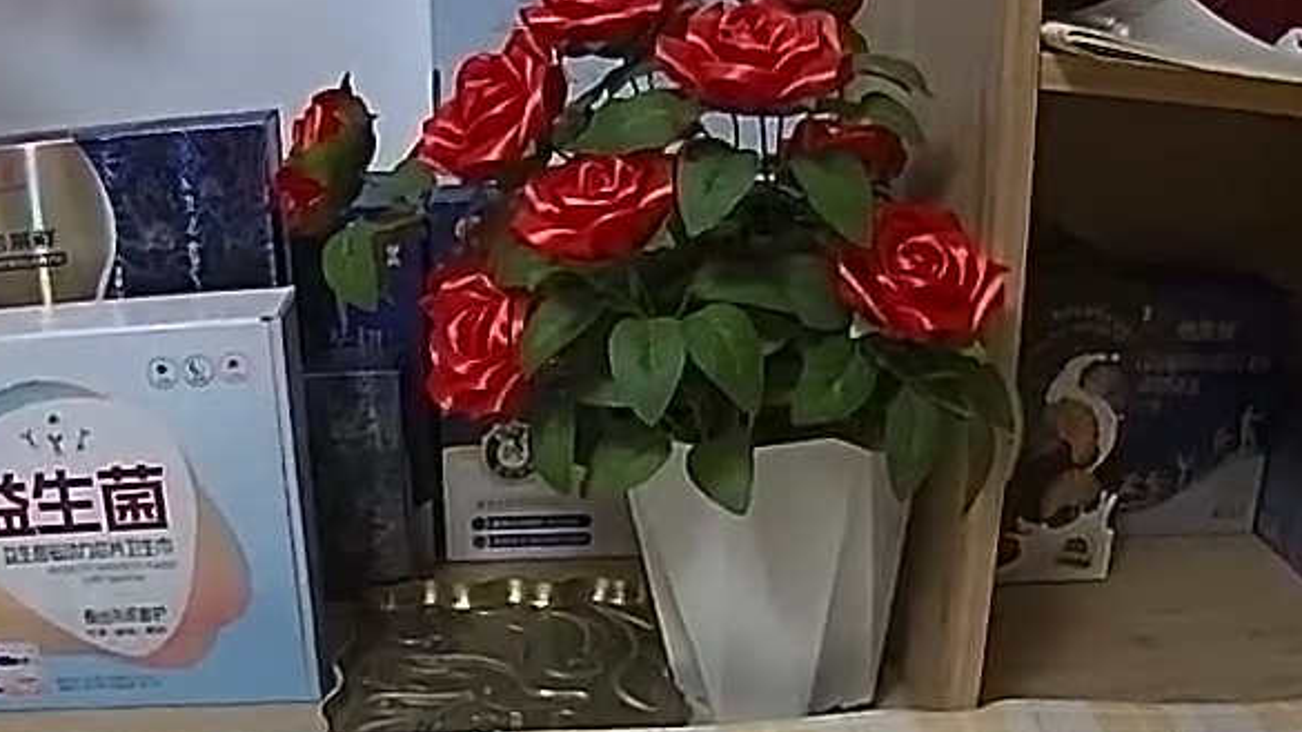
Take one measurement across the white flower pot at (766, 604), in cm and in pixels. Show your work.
Physical size ≈ 13.1 cm
Edges: (653, 588), (895, 574)
Size in the image = √((895 - 653)² + (588 - 574)²) = 242 px
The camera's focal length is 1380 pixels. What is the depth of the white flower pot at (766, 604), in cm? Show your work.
Depth = focal length × physical size / size in the image = 1380 × 13.1 / 242 = 74.7 cm
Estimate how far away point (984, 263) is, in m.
0.58
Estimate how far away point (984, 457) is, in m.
0.63
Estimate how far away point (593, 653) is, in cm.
86.2
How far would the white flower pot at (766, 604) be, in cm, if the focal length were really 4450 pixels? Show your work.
Depth = focal length × physical size / size in the image = 4450 × 13.1 / 242 = 240.9 cm
